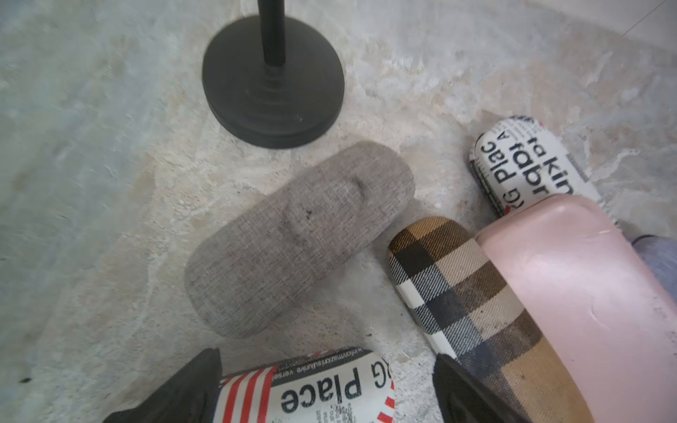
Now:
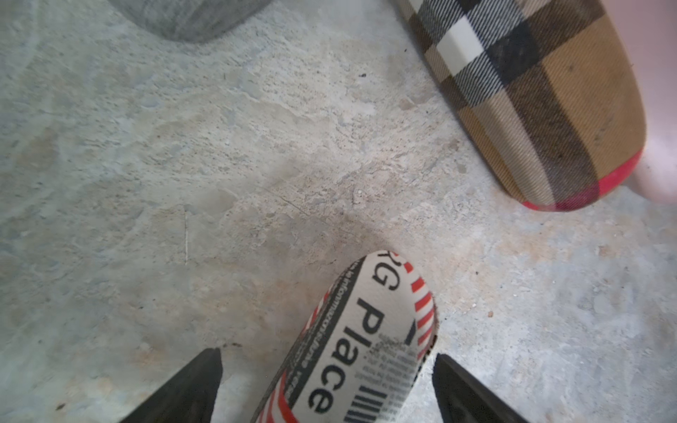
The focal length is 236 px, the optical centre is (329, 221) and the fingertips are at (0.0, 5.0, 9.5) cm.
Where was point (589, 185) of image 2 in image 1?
out of view
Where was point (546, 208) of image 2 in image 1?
out of view
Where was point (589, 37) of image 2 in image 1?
[532, 357]
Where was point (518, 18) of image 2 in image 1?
[479, 339]
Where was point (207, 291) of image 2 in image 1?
out of view
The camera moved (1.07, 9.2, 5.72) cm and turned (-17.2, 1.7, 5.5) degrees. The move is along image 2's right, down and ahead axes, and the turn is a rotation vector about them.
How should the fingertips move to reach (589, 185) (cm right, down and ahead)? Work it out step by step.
Match in image 1: out of view, so can't triangulate
Depth ~ 11.1 cm
Right of the camera = (x - centre x) * depth / focal length = (589 - 329) * 11.1 / 236 = 12.2 cm
Down from the camera = (y - centre y) * depth / focal length = (185 - 221) * 11.1 / 236 = -1.7 cm
Offset = (right, down, depth) - fingertips = (12.2, -1.7, 11.1) - (0.0, 5.0, 9.5) = (12.2, -6.7, 1.6) cm
Between the fingers? no
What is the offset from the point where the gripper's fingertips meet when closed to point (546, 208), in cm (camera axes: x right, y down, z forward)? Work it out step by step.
Match in image 1: out of view, so can't triangulate
Depth ~ 12.1 cm
Right of the camera = (x - centre x) * depth / focal length = (546 - 329) * 12.1 / 236 = 11.1 cm
Down from the camera = (y - centre y) * depth / focal length = (208 - 221) * 12.1 / 236 = -0.7 cm
Offset = (right, down, depth) - fingertips = (11.1, -0.7, 12.1) - (0.0, 5.0, 9.5) = (11.1, -5.7, 2.6) cm
Between the fingers? no
